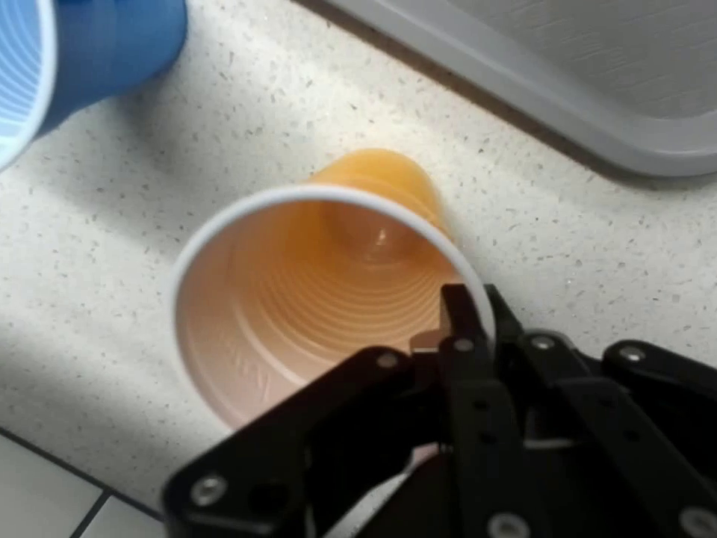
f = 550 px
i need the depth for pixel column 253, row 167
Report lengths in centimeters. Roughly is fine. 26
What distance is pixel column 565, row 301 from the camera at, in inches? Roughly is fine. 10
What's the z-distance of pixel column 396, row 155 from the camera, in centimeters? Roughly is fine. 24
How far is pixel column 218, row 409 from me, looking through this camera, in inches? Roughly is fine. 7
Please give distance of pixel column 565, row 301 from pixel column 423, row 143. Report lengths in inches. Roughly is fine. 4
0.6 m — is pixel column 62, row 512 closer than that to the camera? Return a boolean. true
